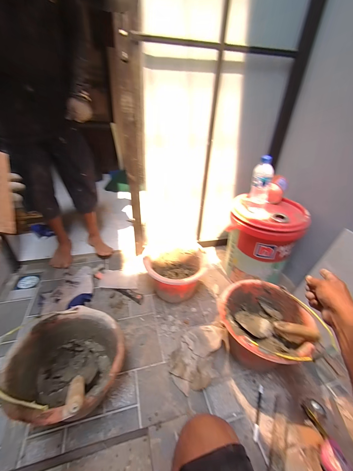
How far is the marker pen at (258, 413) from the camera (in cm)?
62.3
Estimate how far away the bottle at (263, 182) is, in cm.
82.3
